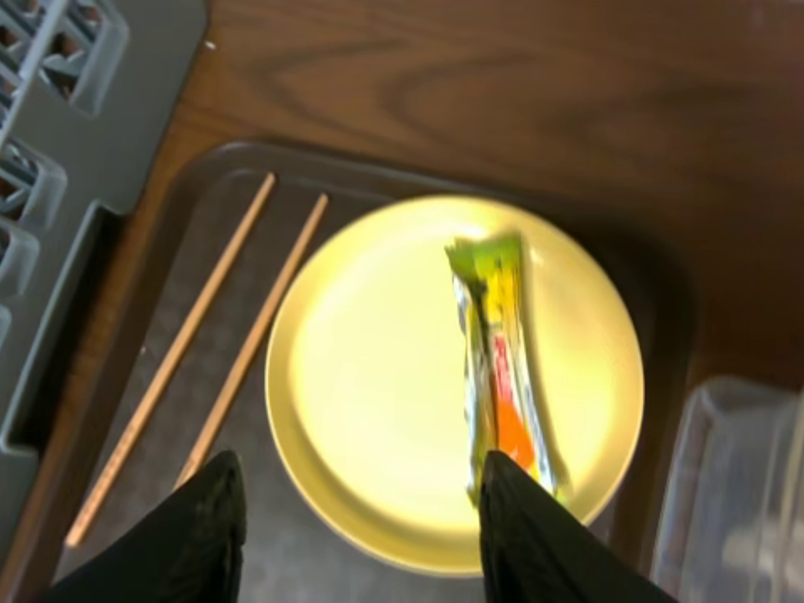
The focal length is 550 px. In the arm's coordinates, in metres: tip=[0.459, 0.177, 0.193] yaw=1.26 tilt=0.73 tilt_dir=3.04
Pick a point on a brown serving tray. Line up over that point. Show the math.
Brown serving tray: pixel (302, 563)
Spot straight below the gripper: (424, 472)
Offset right in the image ≈ -0.065 m
Offset up in the image ≈ -0.047 m
Image right, in the arm's axes = (cos(yaw), sin(yaw)) = (cos(1.26), sin(1.26)) = (0.306, 0.952)
Image up, in the arm's axes = (-sin(yaw), cos(yaw)) = (-0.952, 0.306)
Move = offset right · image right + offset up · image up = -0.065 · (0.306, 0.952) + (-0.047) · (-0.952, 0.306) = (0.025, -0.076) m
New position = tip + move = (0.459, 0.177) + (0.025, -0.076) = (0.484, 0.101) m
Distance to move = √(0.025² + (-0.076)²) = 0.080 m
Lined up before the move (within 0.02 m)? 0.080 ≥ 0.02, so no
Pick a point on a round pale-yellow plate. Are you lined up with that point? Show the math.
Round pale-yellow plate: pixel (365, 352)
Spot straight below the gripper: (424, 472)
Offset right in the image ≈ -0.030 m
Offset up in the image ≈ 0.062 m
Image right, in the arm's axes = (cos(yaw), sin(yaw)) = (cos(1.26), sin(1.26)) = (0.306, 0.952)
Image up, in the arm's axes = (-sin(yaw), cos(yaw)) = (-0.952, 0.306)
Move = offset right · image right + offset up · image up = -0.030 · (0.306, 0.952) + 0.062 · (-0.952, 0.306) = (-0.068, -0.010) m
New position = tip + move = (0.459, 0.177) + (-0.068, -0.010) = (0.391, 0.167) m
Distance to move = √((-0.068)² + (-0.010)²) = 0.069 m
Lined up (within 0.02 m)? 0.069 ≥ 0.02, so no
